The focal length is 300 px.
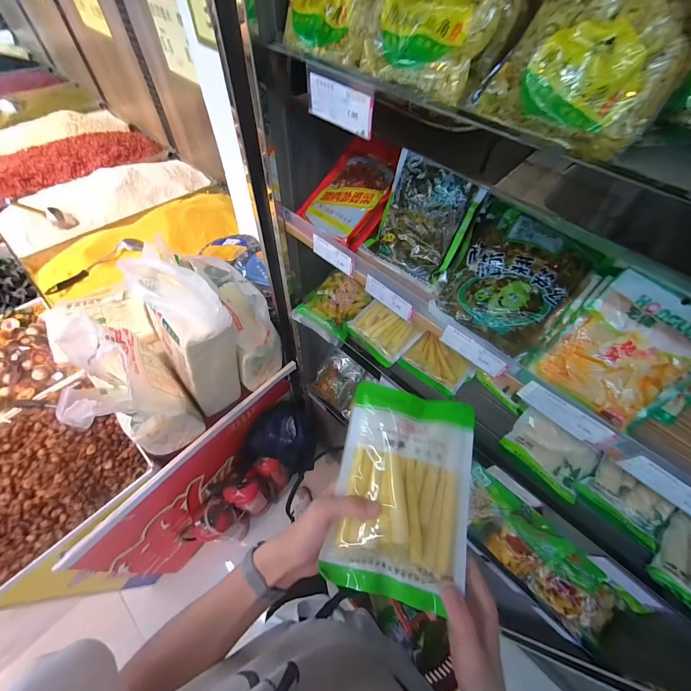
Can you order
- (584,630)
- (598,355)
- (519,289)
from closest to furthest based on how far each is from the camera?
(598,355) → (519,289) → (584,630)

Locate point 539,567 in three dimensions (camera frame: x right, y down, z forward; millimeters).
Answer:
(520, 594, 814)

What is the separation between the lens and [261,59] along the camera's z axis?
380 mm

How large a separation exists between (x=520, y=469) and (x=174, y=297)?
762 mm

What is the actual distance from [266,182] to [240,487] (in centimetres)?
104.1

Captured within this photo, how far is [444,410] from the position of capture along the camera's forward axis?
1.207ft

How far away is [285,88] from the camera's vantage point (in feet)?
1.377

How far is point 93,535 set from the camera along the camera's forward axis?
0.712 m

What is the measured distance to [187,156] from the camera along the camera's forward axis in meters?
1.492

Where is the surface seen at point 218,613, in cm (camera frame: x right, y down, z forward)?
(-14.1, 29.8, 33.7)

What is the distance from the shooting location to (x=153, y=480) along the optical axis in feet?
2.573

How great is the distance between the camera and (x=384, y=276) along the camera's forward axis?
0.474 metres

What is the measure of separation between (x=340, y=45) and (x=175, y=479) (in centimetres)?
100.6

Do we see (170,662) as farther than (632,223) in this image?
No

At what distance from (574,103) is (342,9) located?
0.271 metres

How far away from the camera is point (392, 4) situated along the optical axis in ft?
0.949

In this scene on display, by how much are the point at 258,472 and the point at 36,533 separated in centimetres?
62.0

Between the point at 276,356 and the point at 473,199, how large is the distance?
658 mm

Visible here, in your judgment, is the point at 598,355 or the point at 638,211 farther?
the point at 638,211

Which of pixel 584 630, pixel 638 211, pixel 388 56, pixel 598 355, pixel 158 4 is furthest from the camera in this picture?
pixel 158 4

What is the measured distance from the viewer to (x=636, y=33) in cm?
22.6

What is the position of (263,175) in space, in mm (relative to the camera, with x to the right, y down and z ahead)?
(-136, -283, 505)

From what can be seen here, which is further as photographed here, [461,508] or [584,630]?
[584,630]
